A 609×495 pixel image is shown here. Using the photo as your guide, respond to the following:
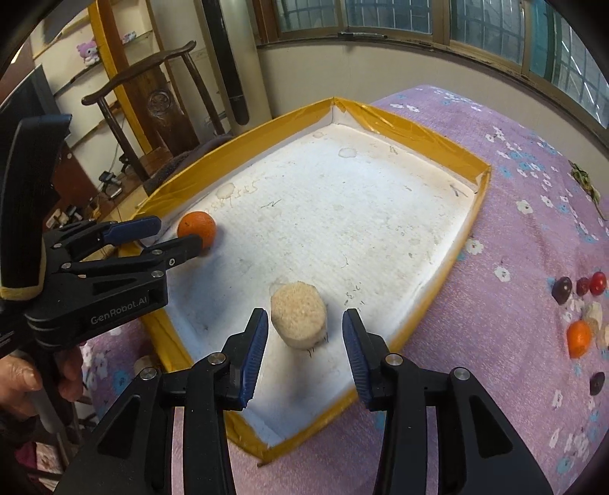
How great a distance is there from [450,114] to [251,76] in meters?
1.607

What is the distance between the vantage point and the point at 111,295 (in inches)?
3.10

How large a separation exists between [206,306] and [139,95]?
81.7cm

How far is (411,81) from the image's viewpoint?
0.909 metres

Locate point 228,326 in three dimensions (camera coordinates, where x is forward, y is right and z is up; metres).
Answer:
(0.155, -0.052, -0.052)

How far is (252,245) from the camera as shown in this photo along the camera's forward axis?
0.193 m

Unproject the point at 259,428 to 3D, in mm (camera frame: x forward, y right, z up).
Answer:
(114, -27, -109)

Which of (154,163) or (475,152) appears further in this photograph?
(154,163)

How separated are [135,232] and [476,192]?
346mm

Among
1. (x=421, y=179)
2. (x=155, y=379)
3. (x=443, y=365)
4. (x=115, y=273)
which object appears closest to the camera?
(x=155, y=379)

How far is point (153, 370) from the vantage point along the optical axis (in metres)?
0.064

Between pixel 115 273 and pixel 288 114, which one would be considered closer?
pixel 115 273

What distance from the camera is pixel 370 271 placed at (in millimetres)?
170

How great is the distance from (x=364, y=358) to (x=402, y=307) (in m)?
0.090

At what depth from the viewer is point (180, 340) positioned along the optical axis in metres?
0.137

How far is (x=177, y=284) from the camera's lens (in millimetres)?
178

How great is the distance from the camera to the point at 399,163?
23.8 cm
